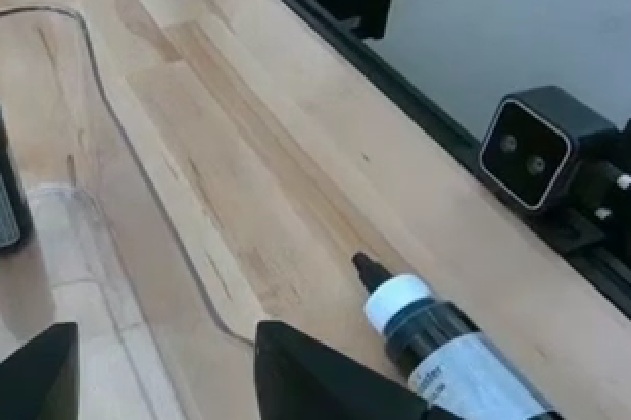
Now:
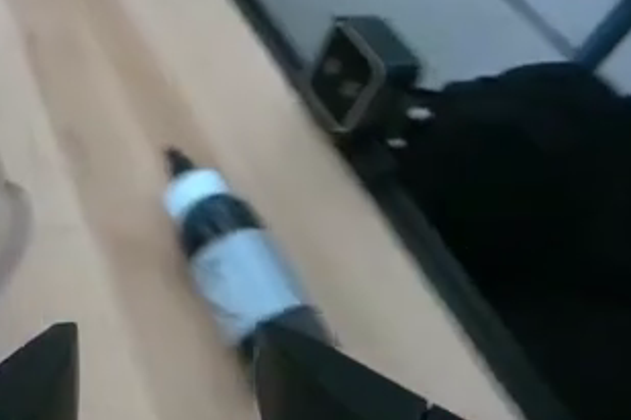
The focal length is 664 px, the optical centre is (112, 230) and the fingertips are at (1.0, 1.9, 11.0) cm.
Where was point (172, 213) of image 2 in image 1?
[377, 325]
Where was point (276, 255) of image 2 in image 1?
[502, 359]
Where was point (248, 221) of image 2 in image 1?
[464, 326]
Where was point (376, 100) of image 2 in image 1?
[569, 173]
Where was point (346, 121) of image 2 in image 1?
[538, 198]
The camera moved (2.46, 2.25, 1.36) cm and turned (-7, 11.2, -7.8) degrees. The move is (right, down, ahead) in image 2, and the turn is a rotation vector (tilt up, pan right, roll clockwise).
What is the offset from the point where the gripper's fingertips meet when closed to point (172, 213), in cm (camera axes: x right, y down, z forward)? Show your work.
Same point in image 1: (377, 325)
Lens distortion: small
Without the rotation = (377, 325) rotated by (7, -11.2, 7.8) degrees = (225, 265)
Shift in x = 225 - 172 = 53 px
Pixels from centre = 225 - 112 = 113 px
Depth = (focal length × move right - pixels from centre × move ahead) / shift = (664 × 2.46 - 113 × 1.36) / 53 = (1633.44 - 153.68) / 53 = 1479.76 / 53 = 27.9 cm
Right of the camera = (x - centre x) × depth / focal length = (172 - 112) × 27.9 / 664 = 2.5 cm
Down from the camera = (y - centre y) × depth / focal length = (213 - 230) × 27.9 / 664 = -0.7 cm
Offset = (right, down, depth) - fingertips = (2.5, -0.7, 27.9) - (1.0, 1.9, 11.0) = (1.5, -2.6, 16.9) cm
Between the fingers? no
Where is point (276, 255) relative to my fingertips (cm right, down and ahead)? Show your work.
Same point in image 1: (502, 359)
Lens distortion: small
Without the rotation = (502, 359) rotated by (7, -11.2, 7.8) degrees = (325, 307)
Shift in y = 307 - 255 = 52 px
Pixels from centre = 307 - 230 = 77 px
Depth = (focal length × move down - pixels from centre × move ahead) / shift = (664 × 2.25 - 77 × 1.36) / 52 = (1494 - 104.72) / 52 = 1389.28 / 52 = 26.7 cm
Right of the camera = (x - centre x) × depth / focal length = (276 - 112) × 26.7 / 664 = 6.6 cm
Down from the camera = (y - centre y) × depth / focal length = (255 - 230) × 26.7 / 664 = 1.0 cm
Offset = (right, down, depth) - fingertips = (6.6, 1.0, 26.7) - (1.0, 1.9, 11.0) = (5.6, -0.9, 15.7) cm
Between the fingers? no
